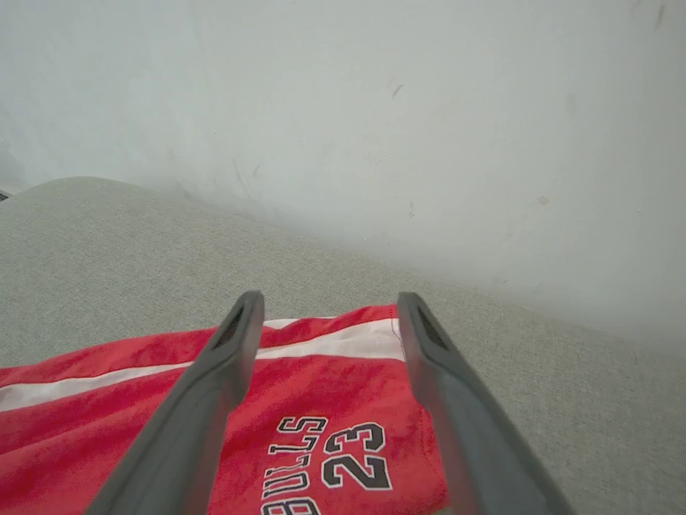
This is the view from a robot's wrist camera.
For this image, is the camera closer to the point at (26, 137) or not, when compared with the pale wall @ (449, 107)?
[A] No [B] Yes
A

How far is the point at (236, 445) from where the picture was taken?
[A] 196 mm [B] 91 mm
A

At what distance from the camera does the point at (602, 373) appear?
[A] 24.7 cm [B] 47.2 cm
A

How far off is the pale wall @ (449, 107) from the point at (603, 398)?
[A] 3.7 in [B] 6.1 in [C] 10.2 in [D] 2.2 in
C

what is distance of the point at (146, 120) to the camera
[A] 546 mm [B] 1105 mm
A

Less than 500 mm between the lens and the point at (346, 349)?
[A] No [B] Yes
B

